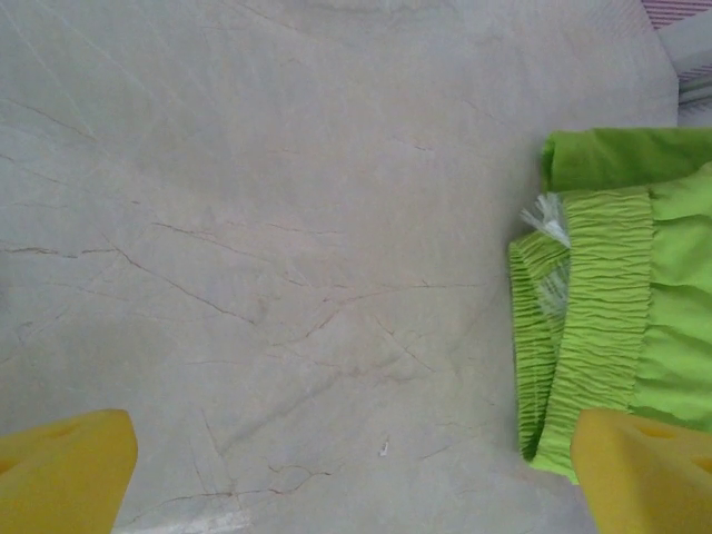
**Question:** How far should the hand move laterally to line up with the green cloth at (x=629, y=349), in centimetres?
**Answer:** right by 17.6 centimeters

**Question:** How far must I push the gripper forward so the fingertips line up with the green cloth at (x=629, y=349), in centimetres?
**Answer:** 15.5 centimeters

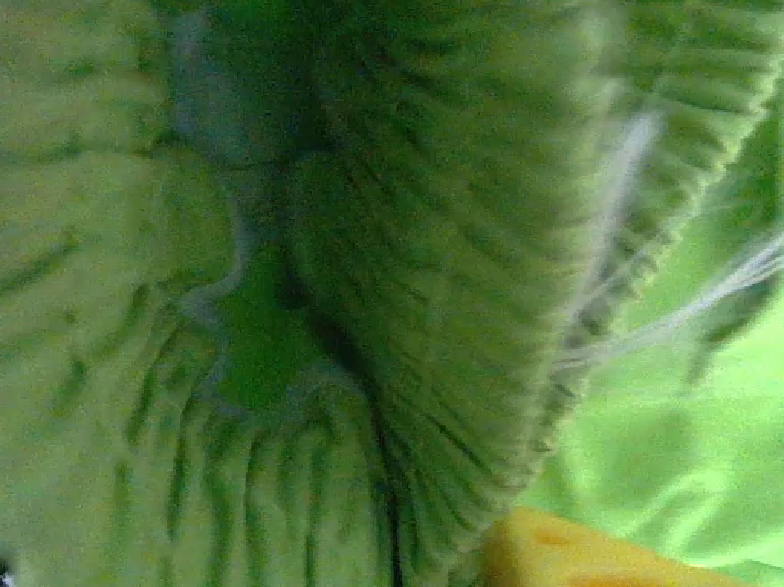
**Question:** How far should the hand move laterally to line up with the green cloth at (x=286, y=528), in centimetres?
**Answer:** left by 1.5 centimeters

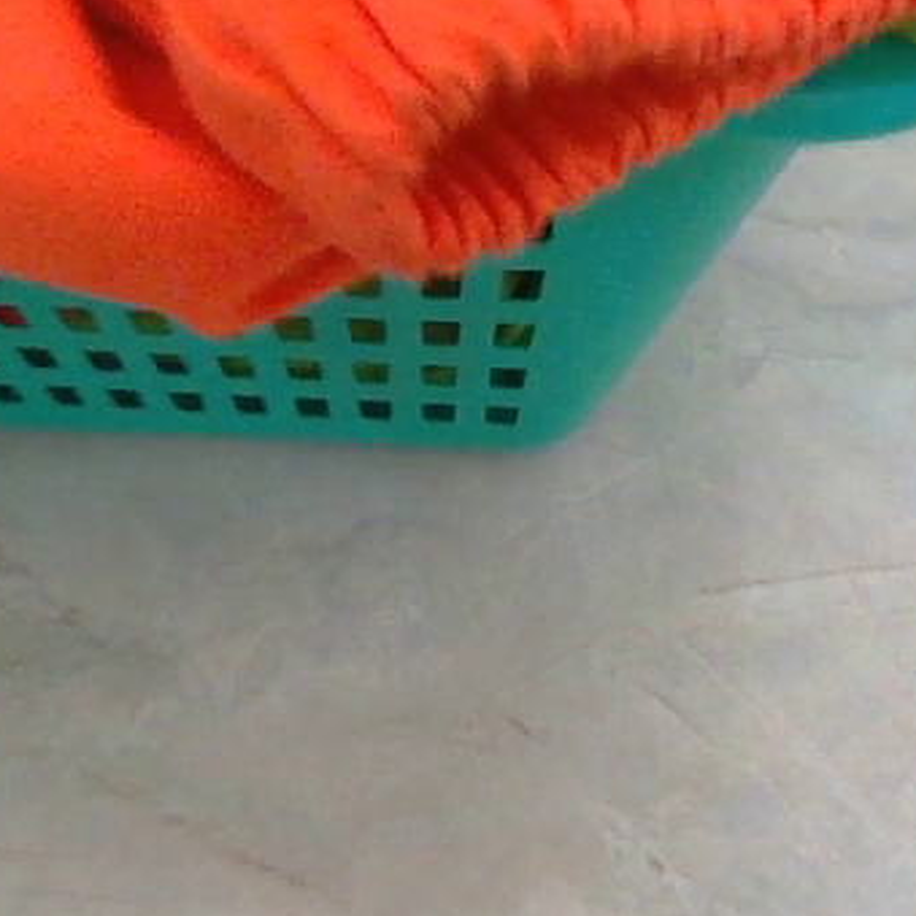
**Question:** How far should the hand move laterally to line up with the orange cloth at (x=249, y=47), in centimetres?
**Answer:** left by 1.2 centimeters

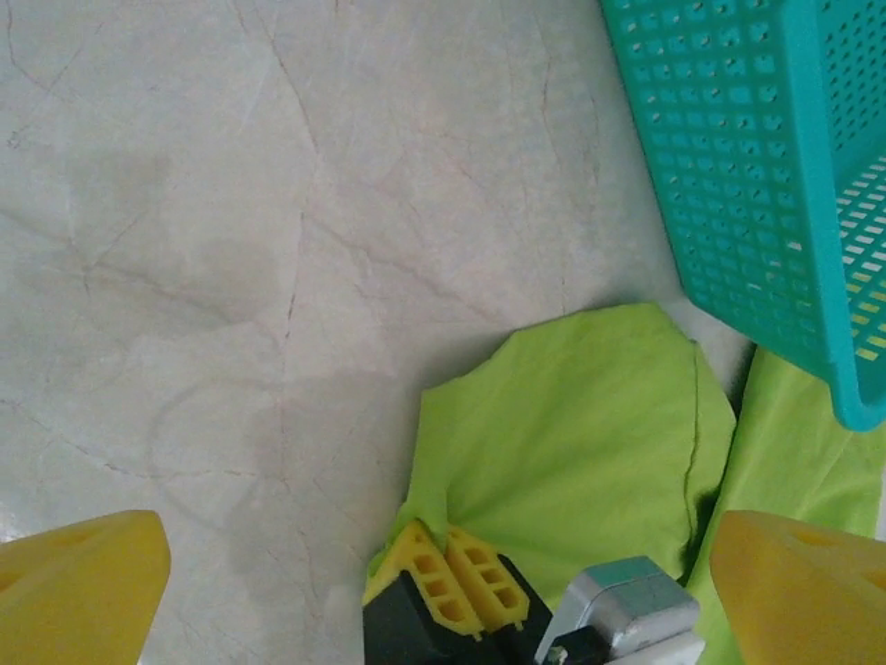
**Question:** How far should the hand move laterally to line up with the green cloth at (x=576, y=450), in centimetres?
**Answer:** right by 7.5 centimeters

